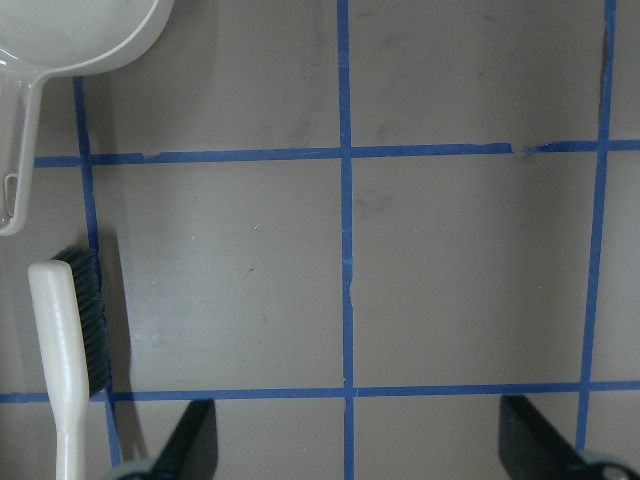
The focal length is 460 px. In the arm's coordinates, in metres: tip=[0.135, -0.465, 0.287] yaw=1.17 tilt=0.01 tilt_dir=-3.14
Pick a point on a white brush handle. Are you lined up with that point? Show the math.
White brush handle: pixel (58, 325)
Where the gripper would land: (338, 272)
Error right in the image ≈ -0.242 m
Error up in the image ≈ -0.032 m
Image right, in the arm's axes = (cos(yaw), sin(yaw)) = (cos(1.17), sin(1.17)) = (0.390, 0.921)
Image up, in the arm's axes = (-sin(yaw), cos(yaw)) = (-0.921, 0.390)
Move = error right · image right + error up · image up = -0.242 · (0.390, 0.921) + (-0.032) · (-0.921, 0.390) = (-0.065, -0.235) m
New position = tip + move = (0.135, -0.465) + (-0.065, -0.235) = (0.070, -0.700) m
Length of the move = √((-0.065)² + (-0.235)²) = 0.244 m
Lined up (within 0.02 m)? 0.244 ≥ 0.02, so no
